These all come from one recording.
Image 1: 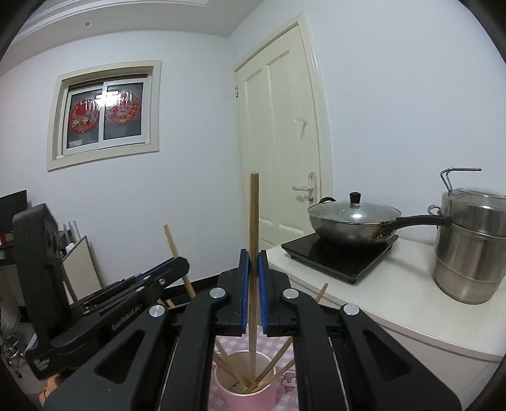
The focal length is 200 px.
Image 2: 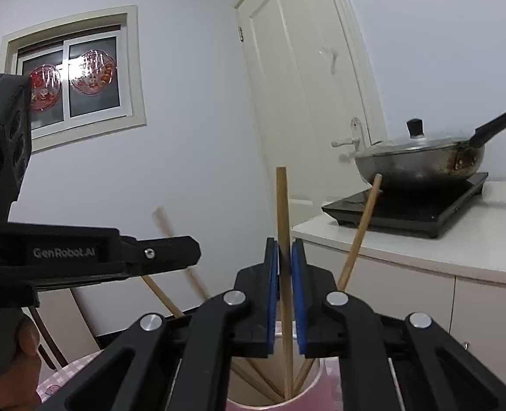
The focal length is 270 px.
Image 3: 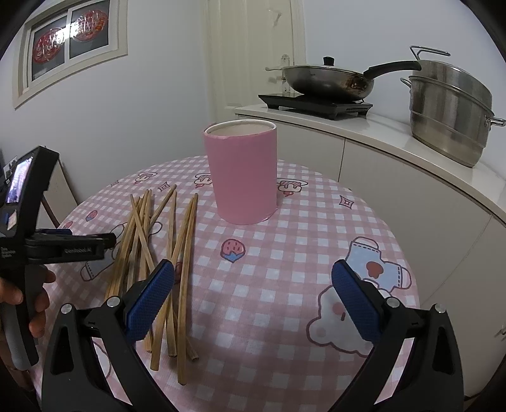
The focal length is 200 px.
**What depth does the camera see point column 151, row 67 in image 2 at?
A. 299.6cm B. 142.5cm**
B

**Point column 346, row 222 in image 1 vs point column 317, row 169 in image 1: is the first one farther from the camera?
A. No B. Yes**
A

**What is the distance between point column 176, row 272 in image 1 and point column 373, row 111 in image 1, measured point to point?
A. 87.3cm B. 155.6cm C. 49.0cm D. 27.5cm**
A

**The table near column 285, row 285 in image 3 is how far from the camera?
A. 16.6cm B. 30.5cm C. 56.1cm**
A

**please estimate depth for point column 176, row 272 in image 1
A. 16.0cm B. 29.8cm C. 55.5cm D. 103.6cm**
A

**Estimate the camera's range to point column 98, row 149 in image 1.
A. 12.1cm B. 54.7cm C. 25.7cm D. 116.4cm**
D

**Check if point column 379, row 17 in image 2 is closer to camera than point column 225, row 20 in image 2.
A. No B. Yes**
B

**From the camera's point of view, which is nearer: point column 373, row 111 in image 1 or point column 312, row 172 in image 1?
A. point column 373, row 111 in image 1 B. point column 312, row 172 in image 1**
A

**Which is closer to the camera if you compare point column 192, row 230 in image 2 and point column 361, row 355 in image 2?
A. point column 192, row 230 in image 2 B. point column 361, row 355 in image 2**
B

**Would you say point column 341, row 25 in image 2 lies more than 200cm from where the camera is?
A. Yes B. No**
B

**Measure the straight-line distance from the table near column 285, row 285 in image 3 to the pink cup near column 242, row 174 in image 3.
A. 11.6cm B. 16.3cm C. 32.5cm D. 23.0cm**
A

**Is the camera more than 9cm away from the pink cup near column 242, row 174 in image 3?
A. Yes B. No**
A

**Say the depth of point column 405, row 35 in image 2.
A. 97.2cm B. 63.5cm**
B

